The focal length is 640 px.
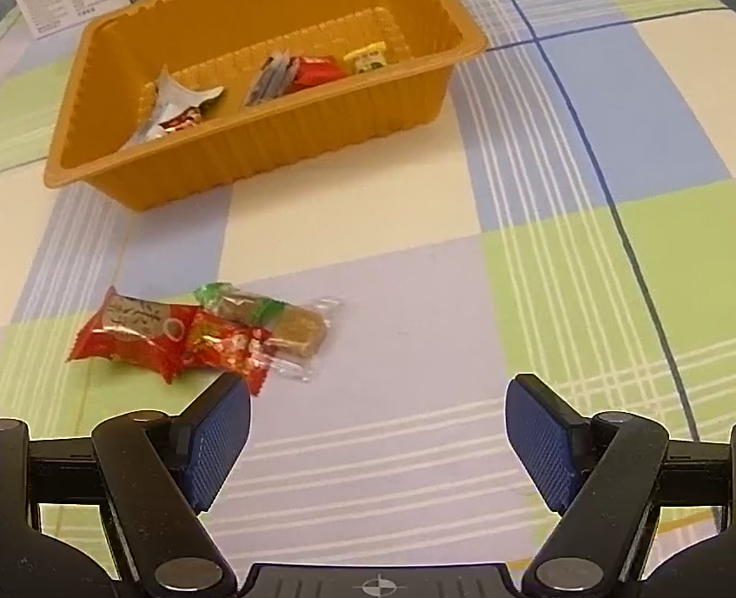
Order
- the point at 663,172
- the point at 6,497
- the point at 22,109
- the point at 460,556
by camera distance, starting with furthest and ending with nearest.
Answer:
the point at 22,109
the point at 663,172
the point at 460,556
the point at 6,497

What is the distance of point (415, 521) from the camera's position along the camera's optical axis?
251mm

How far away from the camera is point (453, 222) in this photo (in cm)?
34.3

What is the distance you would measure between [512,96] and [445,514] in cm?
27.1

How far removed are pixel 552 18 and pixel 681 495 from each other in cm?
44.3

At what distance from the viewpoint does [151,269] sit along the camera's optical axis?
373 mm

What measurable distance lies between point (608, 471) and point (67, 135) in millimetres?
387

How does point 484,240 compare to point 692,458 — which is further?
point 484,240

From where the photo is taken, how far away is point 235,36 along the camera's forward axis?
1.602ft

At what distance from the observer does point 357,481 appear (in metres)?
0.267

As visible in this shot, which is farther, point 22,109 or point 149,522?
point 22,109

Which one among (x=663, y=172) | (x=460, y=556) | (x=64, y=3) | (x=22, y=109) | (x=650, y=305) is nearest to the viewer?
(x=460, y=556)

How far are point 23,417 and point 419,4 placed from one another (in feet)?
1.182

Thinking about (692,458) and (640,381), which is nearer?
(692,458)

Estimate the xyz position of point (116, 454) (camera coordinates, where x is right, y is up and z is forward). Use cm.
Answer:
(-3.5, -2.2, 8.4)

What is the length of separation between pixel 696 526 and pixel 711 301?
114 millimetres

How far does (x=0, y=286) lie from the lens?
1.295 ft

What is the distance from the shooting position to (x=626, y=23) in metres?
0.422

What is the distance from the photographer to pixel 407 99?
1.221 ft

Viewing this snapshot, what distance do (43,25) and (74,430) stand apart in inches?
21.62

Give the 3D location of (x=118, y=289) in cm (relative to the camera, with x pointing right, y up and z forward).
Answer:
(-14.8, 0.4, 36.8)

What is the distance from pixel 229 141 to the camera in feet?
1.190

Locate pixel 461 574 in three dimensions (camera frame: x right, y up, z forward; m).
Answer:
(0.009, -0.027, 0.060)
